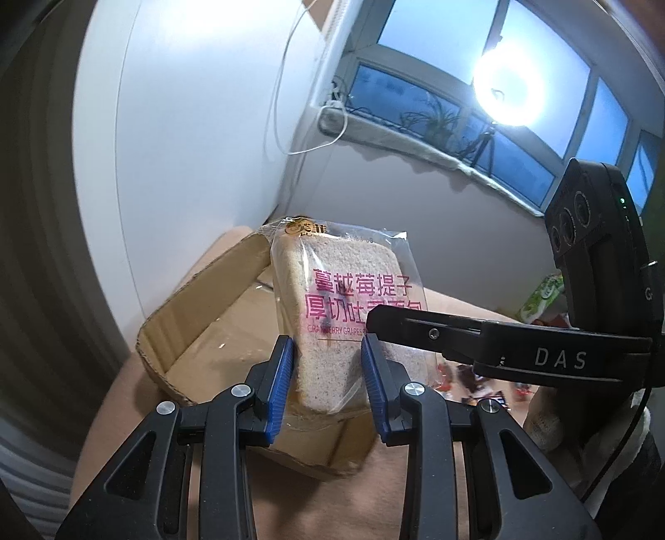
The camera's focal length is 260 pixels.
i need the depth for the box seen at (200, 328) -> About 22.8 centimetres from the camera.
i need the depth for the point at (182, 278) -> About 31.4 centimetres from the camera.
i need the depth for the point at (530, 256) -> About 79.3 centimetres from the camera.
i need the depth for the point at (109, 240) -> About 14.4 centimetres from the camera.
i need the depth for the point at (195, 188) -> About 27.7 centimetres from the camera.
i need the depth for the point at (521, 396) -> About 28.7 centimetres from the camera.
